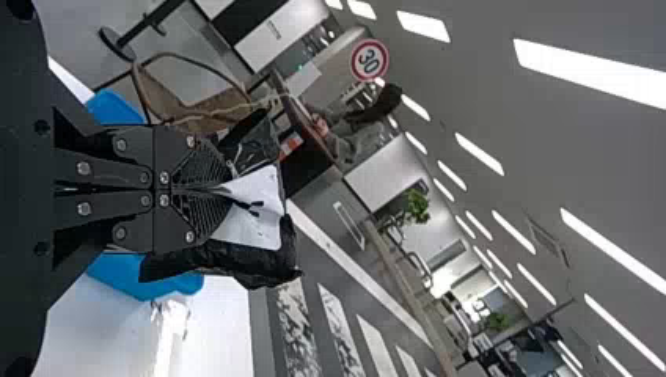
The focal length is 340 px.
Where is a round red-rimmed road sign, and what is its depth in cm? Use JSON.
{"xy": [368, 62], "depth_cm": 394.3}
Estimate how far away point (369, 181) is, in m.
8.21
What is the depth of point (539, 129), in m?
3.45
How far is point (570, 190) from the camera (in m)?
3.63
